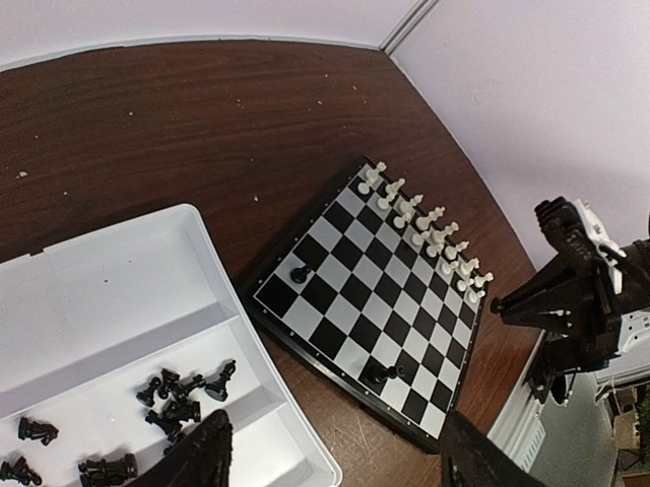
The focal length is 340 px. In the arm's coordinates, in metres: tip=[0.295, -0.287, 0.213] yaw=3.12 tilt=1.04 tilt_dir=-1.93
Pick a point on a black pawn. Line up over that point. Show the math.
Black pawn: at (215, 390)
Spot straight below the gripper: (214, 424)
Error right in the image ≈ -0.005 m
Error up in the image ≈ 0.028 m
Image right, in the arm's axes = (cos(yaw), sin(yaw)) = (cos(3.12), sin(3.12)) = (-1.000, 0.022)
Image up, in the arm's axes = (-sin(yaw), cos(yaw)) = (-0.022, -1.000)
Move = error right × image right + error up × image up = -0.005 × (-1.000, 0.022) + 0.028 × (-0.022, -1.000) = (0.004, -0.028) m
Goal = tip + move = (0.295, -0.287) + (0.004, -0.028) = (0.299, -0.315) m
Distance to move = √(0.004² + (-0.028)²) = 0.028 m
Lined up to begin with (within 0.02 m)? 0.028 ≥ 0.02, so no
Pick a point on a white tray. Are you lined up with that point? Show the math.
White tray: at (127, 299)
Spot straight below the gripper: (214, 424)
Error right in the image ≈ -0.089 m
Error up in the image ≈ 0.089 m
Image right, in the arm's axes = (cos(yaw), sin(yaw)) = (cos(3.12), sin(3.12)) = (-1.000, 0.022)
Image up, in the arm's axes = (-sin(yaw), cos(yaw)) = (-0.022, -1.000)
Move = error right × image right + error up × image up = -0.089 × (-1.000, 0.022) + 0.089 × (-0.022, -1.000) = (0.087, -0.091) m
Goal = tip + move = (0.295, -0.287) + (0.087, -0.091) = (0.382, -0.378) m
Distance to move = √(0.087² + (-0.091)²) = 0.126 m
Lined up (within 0.02 m)? 0.126 ≥ 0.02, so no
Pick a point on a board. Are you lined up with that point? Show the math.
Board: at (378, 303)
Spot straight below the gripper: (214, 424)
Error right in the image ≈ 0.157 m
Error up in the image ≈ 0.136 m
Image right, in the arm's axes = (cos(yaw), sin(yaw)) = (cos(3.12), sin(3.12)) = (-1.000, 0.022)
Image up, in the arm's axes = (-sin(yaw), cos(yaw)) = (-0.022, -1.000)
Move = error right × image right + error up × image up = 0.157 × (-1.000, 0.022) + 0.136 × (-0.022, -1.000) = (-0.160, -0.133) m
Goal = tip + move = (0.295, -0.287) + (-0.160, -0.133) = (0.135, -0.420) m
Distance to move = √((-0.160)² + (-0.133)²) = 0.208 m
Lined up (within 0.02 m)? 0.208 ≥ 0.02, so no
